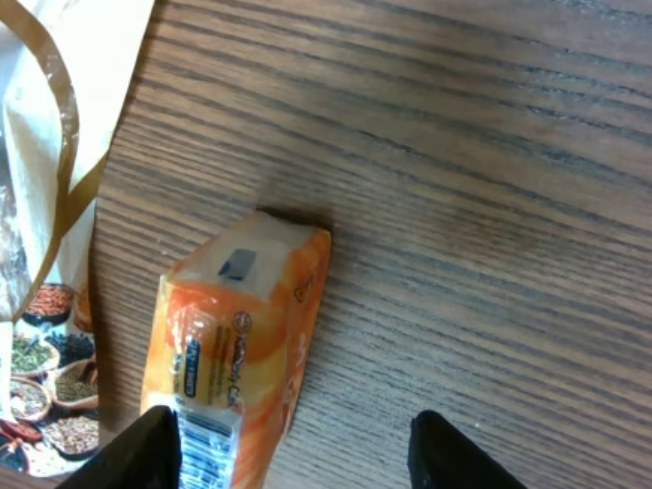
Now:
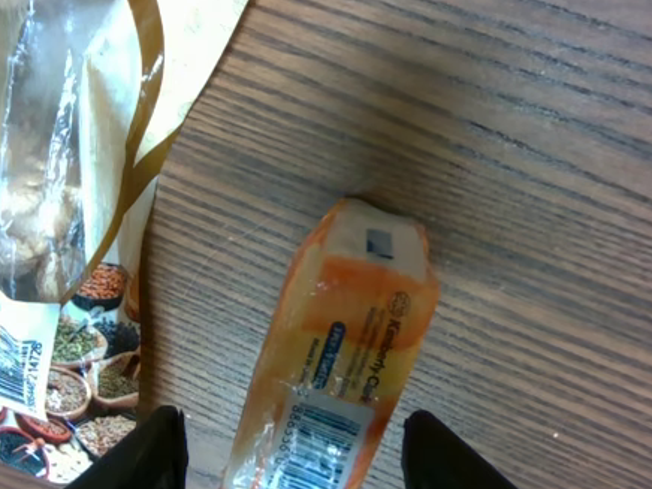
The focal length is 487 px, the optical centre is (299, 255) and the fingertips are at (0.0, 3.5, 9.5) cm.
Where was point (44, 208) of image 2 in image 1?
out of view
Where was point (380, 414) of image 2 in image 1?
[249, 417]
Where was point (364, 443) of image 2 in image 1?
[239, 443]
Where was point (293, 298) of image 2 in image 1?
[160, 320]
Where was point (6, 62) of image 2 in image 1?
out of view
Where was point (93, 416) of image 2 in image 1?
[55, 418]
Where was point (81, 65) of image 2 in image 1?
[0, 111]
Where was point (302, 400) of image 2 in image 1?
[181, 407]
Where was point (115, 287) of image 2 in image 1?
[61, 304]
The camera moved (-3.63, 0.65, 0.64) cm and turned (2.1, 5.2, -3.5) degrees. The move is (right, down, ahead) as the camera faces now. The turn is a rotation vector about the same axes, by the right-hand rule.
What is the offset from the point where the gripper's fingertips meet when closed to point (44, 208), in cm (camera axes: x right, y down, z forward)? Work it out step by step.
Match in image 1: out of view, so can't triangulate
Depth by eye ≈ 12.4 cm
Right of the camera = (x − centre x) × depth ÷ focal length = (44 − 299) × 12.4 ÷ 487 = -6.5 cm
Down from the camera = (y − centre y) × depth ÷ focal length = (208 − 255) × 12.4 ÷ 487 = -1.2 cm
From the fingertips = (right, down, depth) − fingertips = (-6.5, -1.2, 12.4) − (0.0, 3.5, 9.5) = (-6.5, -4.7, 2.9) cm
Between the fingers? no
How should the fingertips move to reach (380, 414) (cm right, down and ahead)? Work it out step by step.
Match in image 1: (249, 417)
Lens distortion: small
Corrected for the turn = (249, 417) rotated by (-2.1, -5.2, 3.5) degrees = (192, 435)
Parallax in x = 192 − 380 = -188 px
Pixels from centre = 192 − 299 = -107 px
Depth = (focal length × move right − pixels from centre × move ahead) ÷ parallax = (487 × (-3.63) − (-107) × 0.64) ÷ (-188) = (-1767.81 − (-68.48)) ÷ (-188) = -1699.33 ÷ (-188) = 9.0 cm
Right of the camera = (x − centre x) × depth ÷ focal length = (380 − 299) × 9.0 ÷ 487 = 1.5 cm
Down from the camera = (y − centre y) × depth ÷ focal length = (414 − 255) × 9.0 ÷ 487 = 2.9 cm
From the fingertips = (right, down, depth) − fingertips = (1.5, 2.9, 9.0) − (0.0, 3.5, 9.5) = (1.5, -0.6, -0.5) cm
Between the fingers? yes
